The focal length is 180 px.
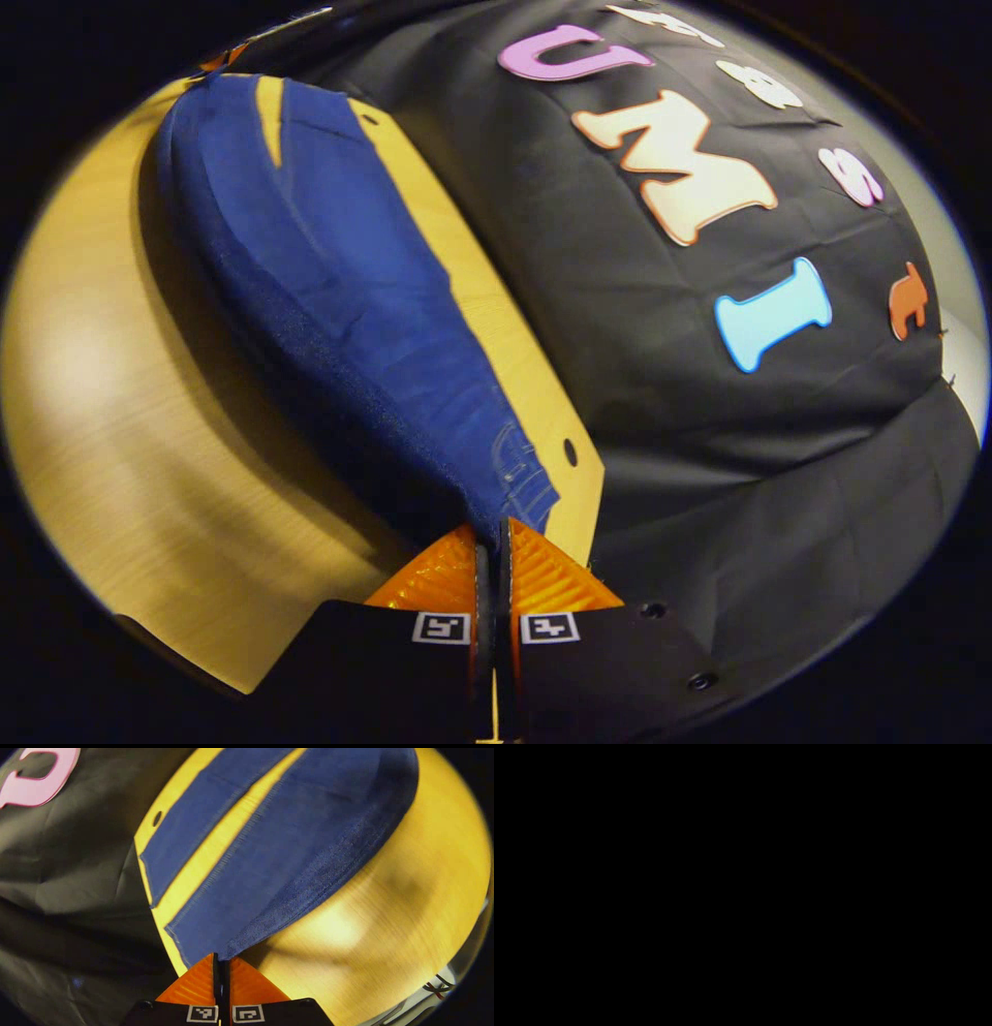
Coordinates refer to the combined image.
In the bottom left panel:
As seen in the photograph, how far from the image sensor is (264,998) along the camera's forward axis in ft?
0.248

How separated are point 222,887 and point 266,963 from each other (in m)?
0.114

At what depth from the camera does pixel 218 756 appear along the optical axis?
0.949 ft

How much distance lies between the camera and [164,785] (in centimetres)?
42.4

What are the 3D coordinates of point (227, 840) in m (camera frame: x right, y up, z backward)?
(-0.025, 0.071, -0.235)

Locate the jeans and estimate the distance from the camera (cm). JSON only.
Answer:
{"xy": [275, 841], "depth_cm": 18.7}

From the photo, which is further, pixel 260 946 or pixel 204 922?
pixel 204 922

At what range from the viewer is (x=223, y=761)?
275 mm

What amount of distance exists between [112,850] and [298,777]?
57.4cm

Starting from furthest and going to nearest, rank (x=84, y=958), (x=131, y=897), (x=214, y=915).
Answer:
(x=131, y=897) > (x=84, y=958) > (x=214, y=915)

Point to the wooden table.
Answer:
(405, 914)

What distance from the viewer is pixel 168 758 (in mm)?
354

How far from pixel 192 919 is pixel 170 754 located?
0.510 meters

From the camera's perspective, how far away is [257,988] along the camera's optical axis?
0.086 meters

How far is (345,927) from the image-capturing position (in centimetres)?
13.5

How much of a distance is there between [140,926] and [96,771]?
0.615m

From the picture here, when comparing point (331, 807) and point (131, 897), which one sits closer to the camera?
point (331, 807)

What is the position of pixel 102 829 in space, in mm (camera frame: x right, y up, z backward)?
(-426, 197, -385)

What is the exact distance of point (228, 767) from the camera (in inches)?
10.29
